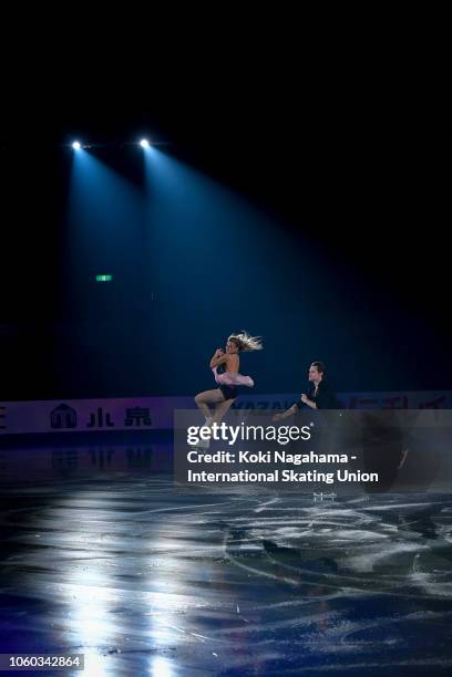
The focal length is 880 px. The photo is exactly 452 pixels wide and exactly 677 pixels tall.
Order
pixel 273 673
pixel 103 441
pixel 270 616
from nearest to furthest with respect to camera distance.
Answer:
pixel 273 673
pixel 270 616
pixel 103 441

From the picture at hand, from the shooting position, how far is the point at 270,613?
6473 millimetres

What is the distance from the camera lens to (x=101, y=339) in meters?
31.4

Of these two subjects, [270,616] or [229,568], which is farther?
[229,568]

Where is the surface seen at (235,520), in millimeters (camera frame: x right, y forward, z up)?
(117, 10930, -2260)

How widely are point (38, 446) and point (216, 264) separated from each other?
11841 millimetres

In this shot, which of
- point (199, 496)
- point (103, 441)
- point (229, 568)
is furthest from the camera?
point (103, 441)

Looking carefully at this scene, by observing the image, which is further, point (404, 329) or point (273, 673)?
point (404, 329)

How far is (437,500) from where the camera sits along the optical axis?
12586 millimetres

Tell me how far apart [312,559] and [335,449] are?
6.14m

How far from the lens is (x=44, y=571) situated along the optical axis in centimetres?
814

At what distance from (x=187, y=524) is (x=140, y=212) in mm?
21183

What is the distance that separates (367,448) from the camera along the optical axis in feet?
51.4

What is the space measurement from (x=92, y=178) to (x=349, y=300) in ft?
34.9

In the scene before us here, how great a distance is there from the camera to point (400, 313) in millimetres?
32969

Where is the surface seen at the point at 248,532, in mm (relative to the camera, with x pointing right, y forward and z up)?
(258, 10016, -2210)

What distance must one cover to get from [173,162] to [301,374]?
8.64m

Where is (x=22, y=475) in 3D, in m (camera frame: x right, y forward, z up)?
(-3.84, 16.62, -2.58)

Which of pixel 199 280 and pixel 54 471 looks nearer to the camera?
pixel 54 471

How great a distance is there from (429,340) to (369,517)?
22281 mm

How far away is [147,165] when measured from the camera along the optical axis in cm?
2902

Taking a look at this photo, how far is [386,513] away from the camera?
1135 centimetres

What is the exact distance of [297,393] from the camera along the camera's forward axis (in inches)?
1154
